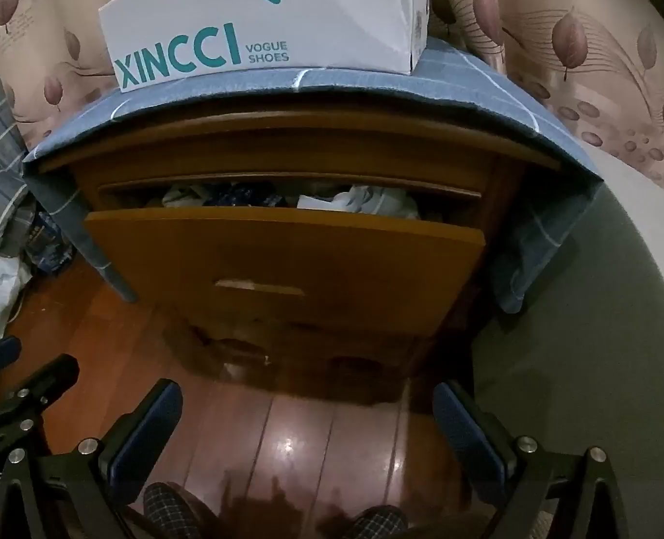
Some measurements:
Prompt: What's the camera depth reading for the spot at pixel (352, 368) (inches)?
Response: 20.8

Prompt: Find the real distance, not the image one, between the spot at pixel (546, 338) and the spot at pixel (419, 183). In inches, please.
Response: 8.2

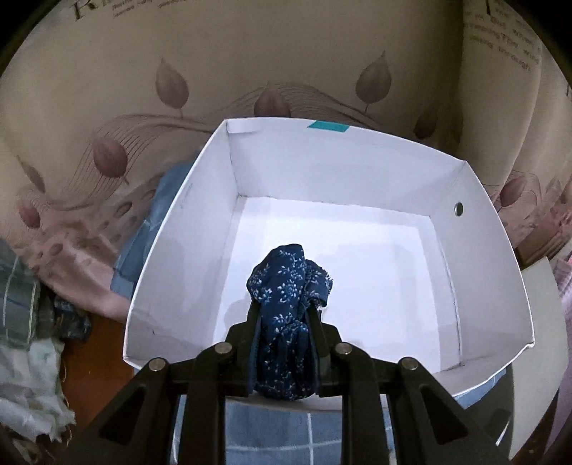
Prompt: What's the camera depth reading for the spot at pixel (329, 426) (inches)?
Response: 5.6

Prompt: Find the real distance, not the image one, between the spot at pixel (358, 313) and the spot at pixel (274, 297). In inches, please.
Response: 5.6

